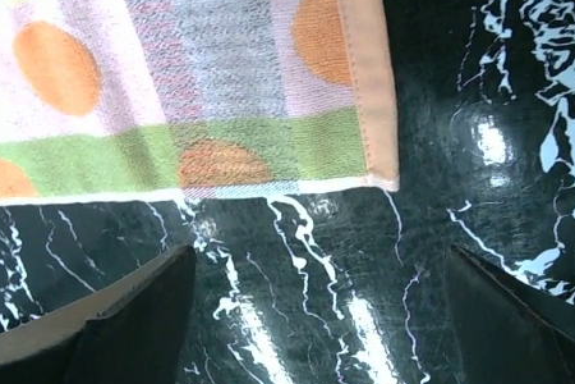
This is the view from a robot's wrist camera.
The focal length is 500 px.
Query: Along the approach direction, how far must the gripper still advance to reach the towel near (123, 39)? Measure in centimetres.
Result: 10.4 centimetres
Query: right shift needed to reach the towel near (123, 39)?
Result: no
